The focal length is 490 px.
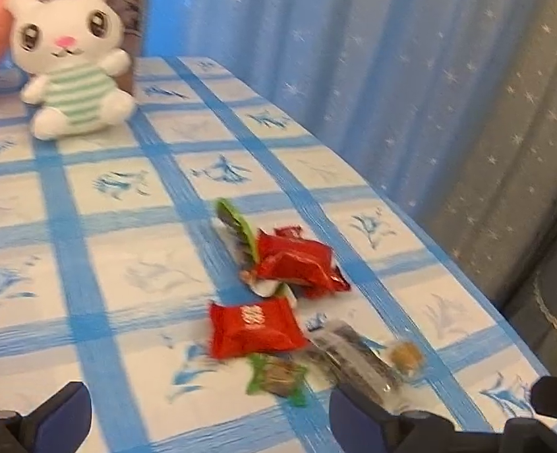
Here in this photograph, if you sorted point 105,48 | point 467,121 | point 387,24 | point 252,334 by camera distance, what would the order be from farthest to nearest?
point 467,121, point 387,24, point 105,48, point 252,334

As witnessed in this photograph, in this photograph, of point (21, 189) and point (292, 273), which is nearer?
point (292, 273)

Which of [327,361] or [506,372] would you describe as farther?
[506,372]

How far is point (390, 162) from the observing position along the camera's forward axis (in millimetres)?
1108

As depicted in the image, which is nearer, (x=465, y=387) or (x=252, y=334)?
(x=252, y=334)

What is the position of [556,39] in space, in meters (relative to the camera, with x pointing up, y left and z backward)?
(0.454, -0.676, -0.987)

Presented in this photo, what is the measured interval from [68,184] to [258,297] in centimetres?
21.7

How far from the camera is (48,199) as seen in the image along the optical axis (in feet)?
1.37

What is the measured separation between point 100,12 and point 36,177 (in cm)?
19.3

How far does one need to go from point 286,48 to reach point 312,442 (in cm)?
72.8

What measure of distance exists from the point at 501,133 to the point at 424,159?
0.24 meters

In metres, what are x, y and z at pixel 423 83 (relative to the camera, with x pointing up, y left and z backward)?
(0.308, -0.316, -0.999)

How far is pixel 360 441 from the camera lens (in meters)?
0.11

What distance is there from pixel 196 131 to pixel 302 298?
278 millimetres

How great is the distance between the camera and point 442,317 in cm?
42.4

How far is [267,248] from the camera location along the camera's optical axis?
1.263 ft

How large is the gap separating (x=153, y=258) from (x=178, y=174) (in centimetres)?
12.8

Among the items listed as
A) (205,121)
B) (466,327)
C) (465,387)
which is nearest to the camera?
(465,387)

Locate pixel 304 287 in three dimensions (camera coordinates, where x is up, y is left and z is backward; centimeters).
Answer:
(-4.8, -2.1, -39.3)

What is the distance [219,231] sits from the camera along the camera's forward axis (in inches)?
17.47

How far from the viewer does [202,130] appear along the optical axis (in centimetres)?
59.0

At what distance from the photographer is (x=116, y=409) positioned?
279 millimetres

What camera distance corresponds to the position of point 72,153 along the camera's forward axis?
1.597ft
